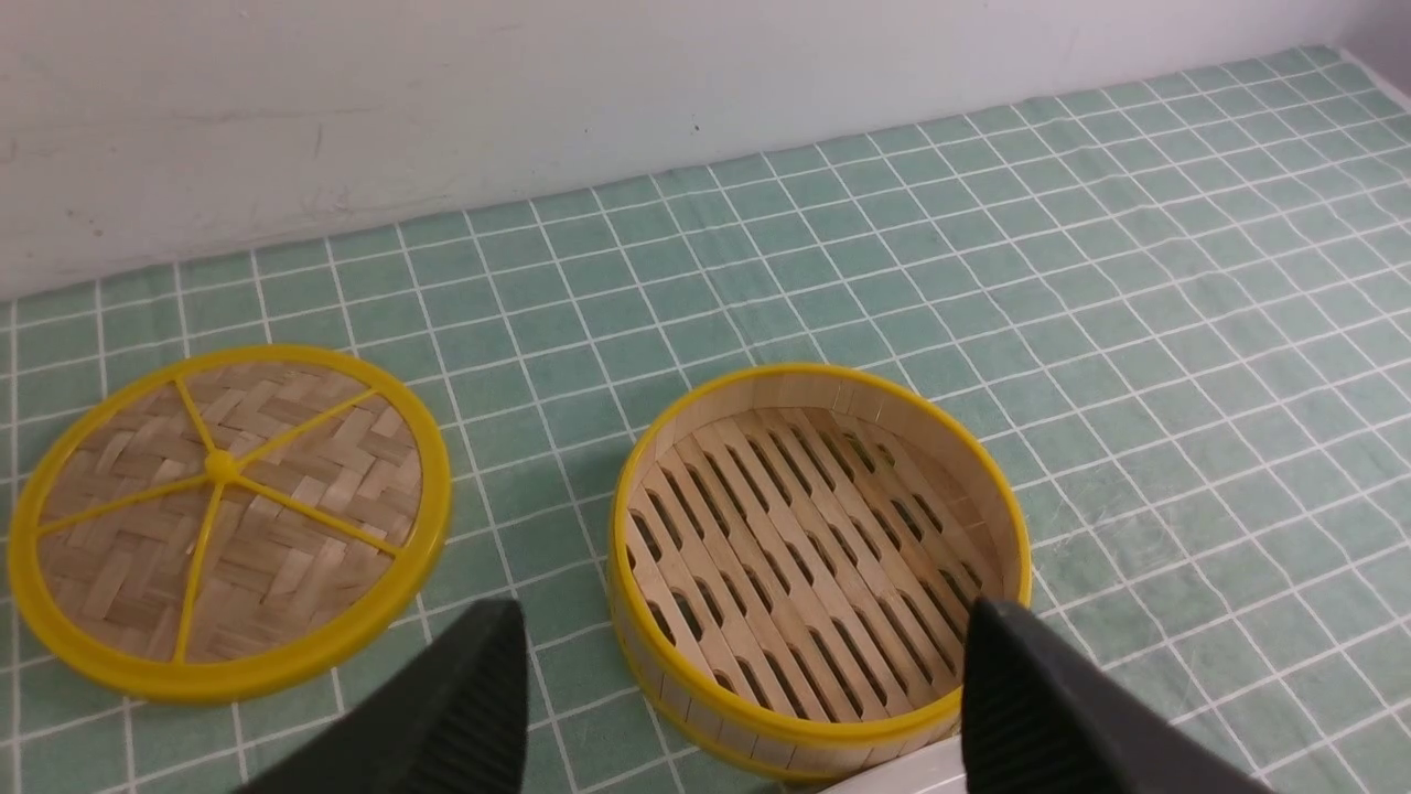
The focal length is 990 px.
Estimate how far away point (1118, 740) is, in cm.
8.4
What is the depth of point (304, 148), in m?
0.64
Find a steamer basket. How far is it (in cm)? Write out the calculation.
Pixel: (817, 381)
Endpoints: (707, 752), (906, 389)
Apparent span = √((906 − 707)² + (752 − 389)²) = 414 px
Physical span ≈ 23.0 cm
Depth = focal length × physical span ÷ apparent span = 990 × 23.0 ÷ 414 = 55.0 cm
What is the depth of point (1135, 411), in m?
0.69
